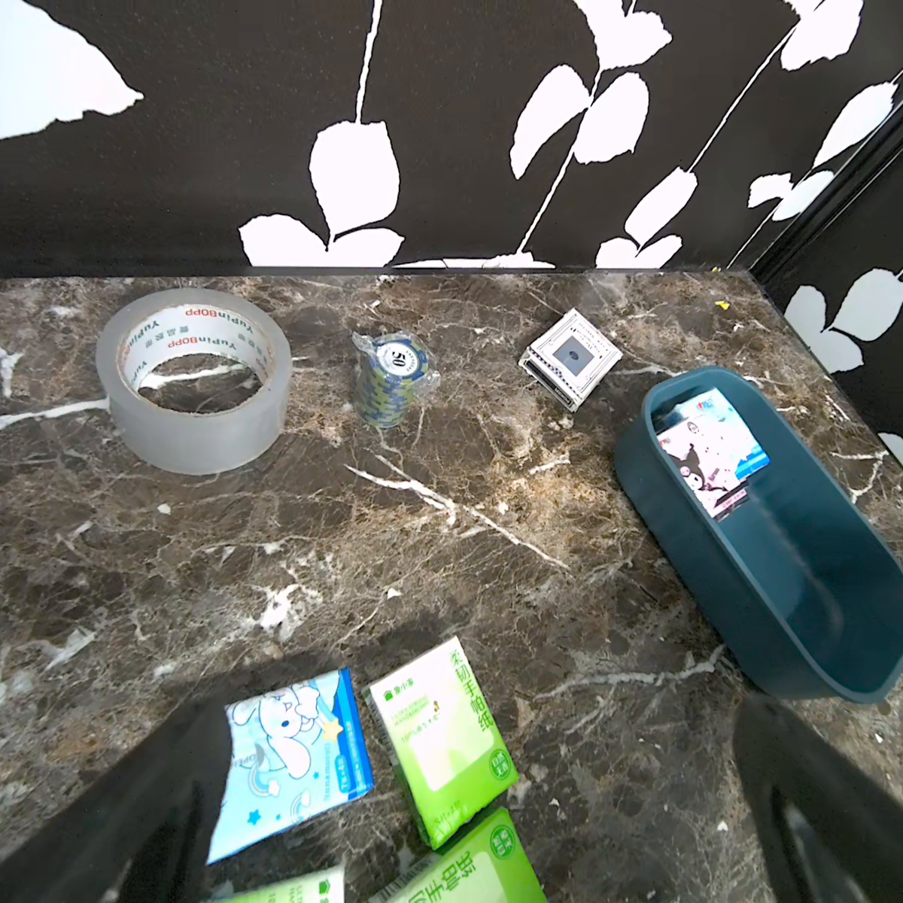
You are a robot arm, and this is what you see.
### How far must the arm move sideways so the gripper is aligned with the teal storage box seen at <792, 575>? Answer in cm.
right by 26.8 cm

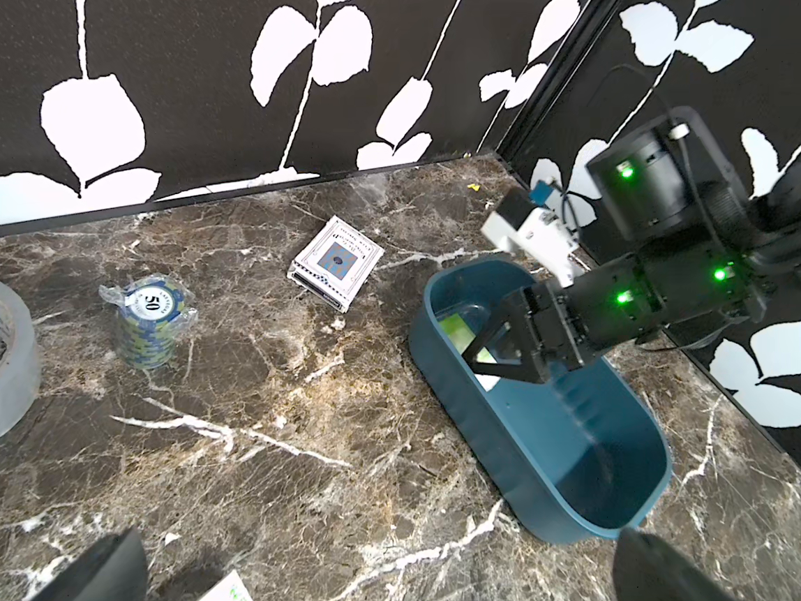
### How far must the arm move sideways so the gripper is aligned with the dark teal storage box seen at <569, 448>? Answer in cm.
right by 17.9 cm

